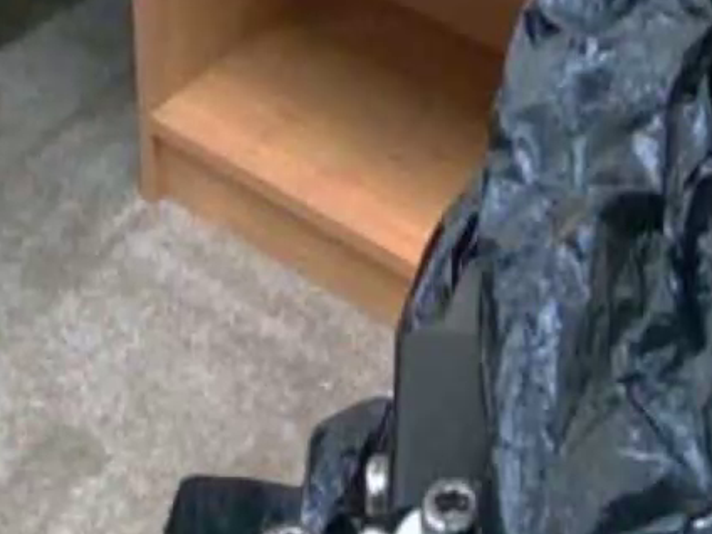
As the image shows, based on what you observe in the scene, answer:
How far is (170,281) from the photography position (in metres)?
0.69

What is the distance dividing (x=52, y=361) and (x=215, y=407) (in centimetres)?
12.1

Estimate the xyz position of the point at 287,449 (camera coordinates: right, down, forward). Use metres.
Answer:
(-0.048, 0.099, 0.598)

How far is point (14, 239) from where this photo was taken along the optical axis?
2.288 feet

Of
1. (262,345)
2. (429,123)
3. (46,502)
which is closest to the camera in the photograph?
(46,502)

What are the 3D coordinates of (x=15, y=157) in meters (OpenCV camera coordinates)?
(-0.300, -0.073, 0.765)

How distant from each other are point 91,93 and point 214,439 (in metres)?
0.36

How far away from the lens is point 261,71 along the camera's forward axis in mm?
780

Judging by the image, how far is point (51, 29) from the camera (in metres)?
0.90

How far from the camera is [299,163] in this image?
27.60 inches

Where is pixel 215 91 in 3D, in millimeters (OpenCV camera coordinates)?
(-122, -116, 747)

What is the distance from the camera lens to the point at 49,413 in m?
0.59

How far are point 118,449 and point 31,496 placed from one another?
0.193 ft

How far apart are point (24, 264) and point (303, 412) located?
24.7 centimetres

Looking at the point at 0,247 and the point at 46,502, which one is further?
the point at 0,247

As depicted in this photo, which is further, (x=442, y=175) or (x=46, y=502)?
(x=442, y=175)

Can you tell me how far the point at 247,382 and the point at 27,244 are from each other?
21.1 cm

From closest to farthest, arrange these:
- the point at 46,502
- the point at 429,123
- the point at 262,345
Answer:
the point at 46,502 → the point at 262,345 → the point at 429,123

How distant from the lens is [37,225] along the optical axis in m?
0.71

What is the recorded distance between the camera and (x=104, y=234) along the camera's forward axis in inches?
28.21

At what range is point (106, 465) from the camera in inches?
22.57

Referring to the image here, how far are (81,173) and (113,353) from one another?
0.18 metres
